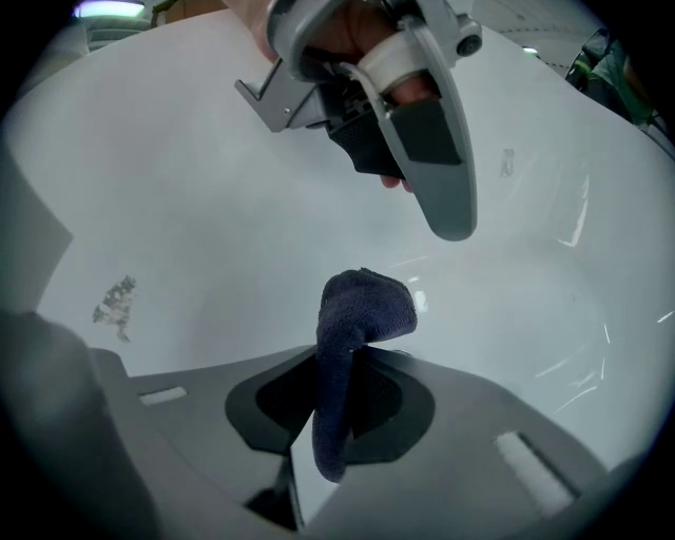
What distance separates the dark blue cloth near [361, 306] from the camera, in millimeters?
It's roughly 86 millimeters from the lens.
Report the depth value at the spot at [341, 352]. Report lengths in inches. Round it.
I'd estimate 3 inches.
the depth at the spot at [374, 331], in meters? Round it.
0.09 meters or so.
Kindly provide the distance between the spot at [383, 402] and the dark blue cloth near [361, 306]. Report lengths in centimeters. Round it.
Approximately 5 centimeters.
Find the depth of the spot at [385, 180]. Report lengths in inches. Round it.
Roughly 4 inches.
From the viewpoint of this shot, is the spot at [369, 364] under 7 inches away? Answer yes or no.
Yes.
